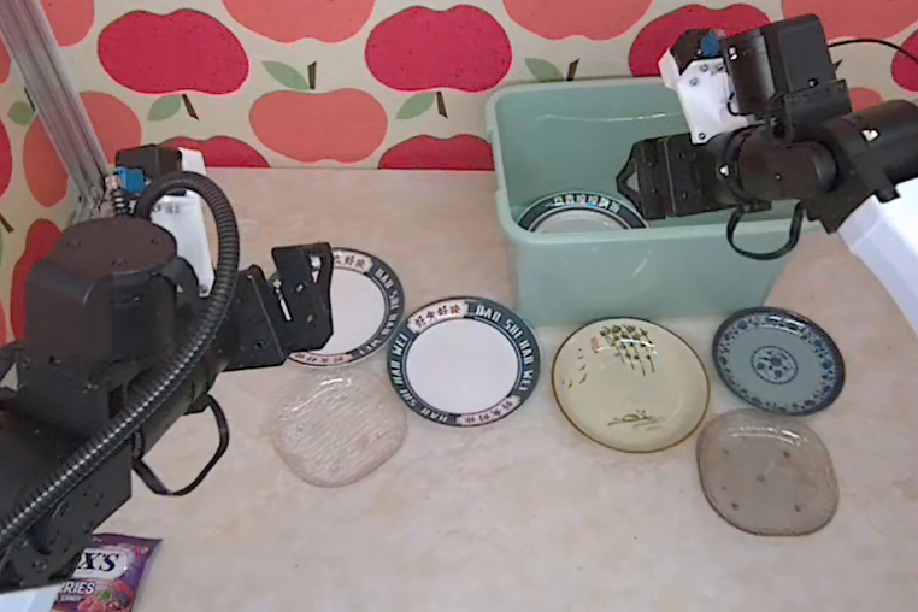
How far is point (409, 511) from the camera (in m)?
0.932
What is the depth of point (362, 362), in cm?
103.5
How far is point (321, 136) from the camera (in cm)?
122.8
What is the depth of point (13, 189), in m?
1.072
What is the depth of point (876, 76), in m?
1.151
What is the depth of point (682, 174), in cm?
70.5
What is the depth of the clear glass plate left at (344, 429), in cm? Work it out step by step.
Edges: (295, 478), (393, 380)
Physical size ≈ 15.3 cm
Size in pixels = √((393 - 295)² + (478 - 380)²) = 139 px
Focal length ≈ 880 px
Distance from the camera = focal length · physical size / size in pixels = 880 · 15.3 / 139 = 96.9 cm
